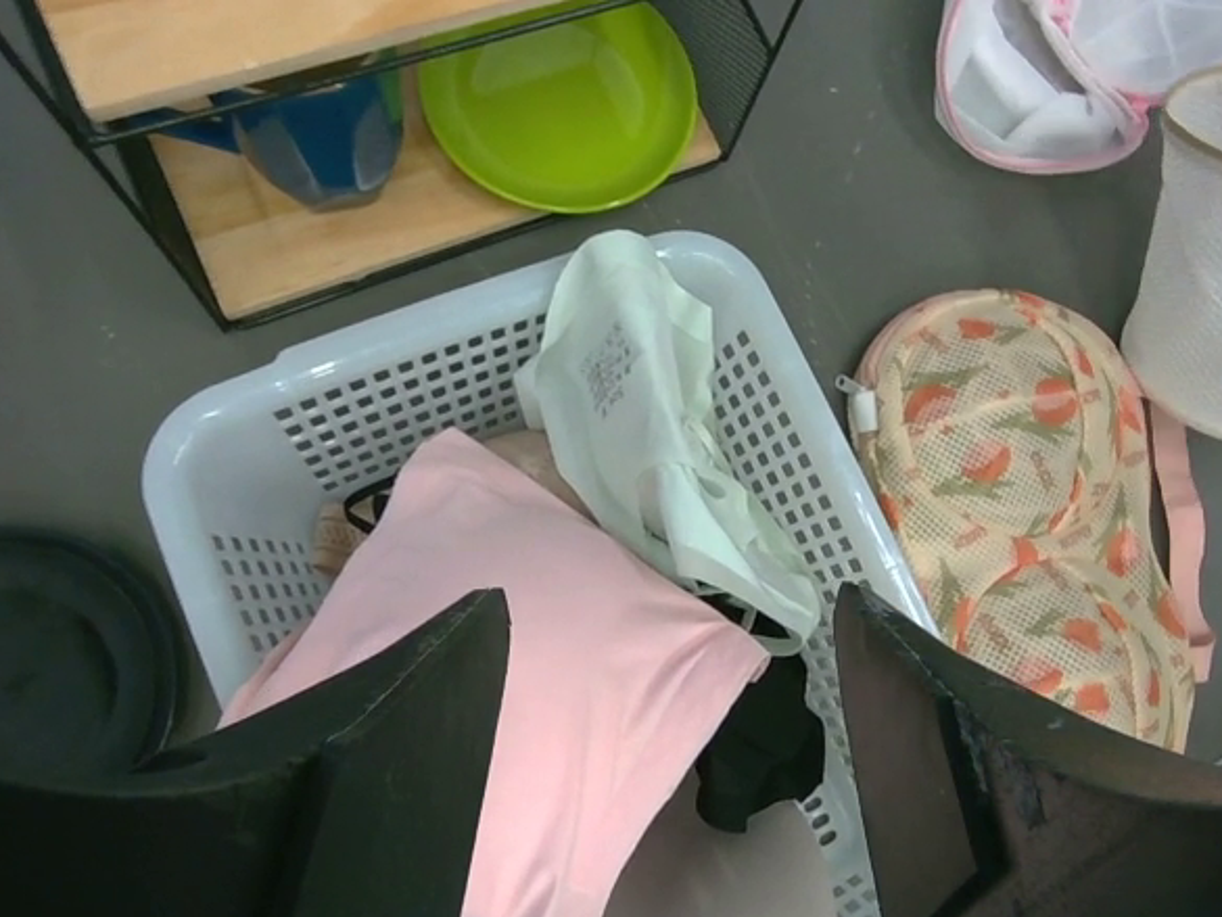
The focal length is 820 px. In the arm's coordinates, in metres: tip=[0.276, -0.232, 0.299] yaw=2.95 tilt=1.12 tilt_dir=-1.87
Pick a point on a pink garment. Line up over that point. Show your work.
Pink garment: pixel (625, 673)
Going straight down, the gripper lands at: (582, 651)
Gap right in the image ≈ 0.016 m
Gap up in the image ≈ -0.007 m
Image right, in the arm's axes = (cos(yaw), sin(yaw)) = (cos(2.95), sin(2.95)) = (-0.982, 0.190)
Image up, in the arm's axes = (-sin(yaw), cos(yaw)) = (-0.190, -0.982)
Move = gap right × image right + gap up × image up = 0.016 × (-0.982, 0.190) + (-0.007) × (-0.190, -0.982) = (-0.014, 0.010) m
New position = tip + move = (0.276, -0.232) + (-0.014, 0.010) = (0.262, -0.222) m
Length of the move = √((-0.014)² + 0.010²) = 0.017 m
Already lined up (within 0.02 m)? 0.017 < 0.02, so yes
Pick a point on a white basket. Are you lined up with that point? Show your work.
White basket: pixel (287, 437)
Going straight down, the gripper lands at: (582, 651)
Gap right in the image ≈ -0.119 m
Gap up in the image ≈ 0.090 m
Image right, in the arm's axes = (cos(yaw), sin(yaw)) = (cos(2.95), sin(2.95)) = (-0.982, 0.190)
Image up, in the arm's axes = (-sin(yaw), cos(yaw)) = (-0.190, -0.982)
Move = gap right × image right + gap up × image up = -0.119 × (-0.982, 0.190) + 0.090 × (-0.190, -0.982) = (0.100, -0.111) m
New position = tip + move = (0.276, -0.232) + (0.100, -0.111) = (0.376, -0.343) m
Length of the move = √(0.100² + (-0.111)²) = 0.149 m
Lined up (within 0.02 m)? 0.149 ≥ 0.02, so no
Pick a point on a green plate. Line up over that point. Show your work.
Green plate: pixel (571, 115)
Going straight down, the gripper lands at: (582, 651)
Gap right in the image ≈ -0.003 m
Gap up in the image ≈ 0.300 m
Image right, in the arm's axes = (cos(yaw), sin(yaw)) = (cos(2.95), sin(2.95)) = (-0.982, 0.190)
Image up, in the arm's axes = (-sin(yaw), cos(yaw)) = (-0.190, -0.982)
Move = gap right × image right + gap up × image up = -0.003 × (-0.982, 0.190) + 0.300 × (-0.190, -0.982) = (-0.054, -0.295) m
New position = tip + move = (0.276, -0.232) + (-0.054, -0.295) = (0.222, -0.527) m
Length of the move = √((-0.054)² + (-0.295)²) = 0.300 m
Already lined up (within 0.02 m)? 0.300 ≥ 0.02, so no
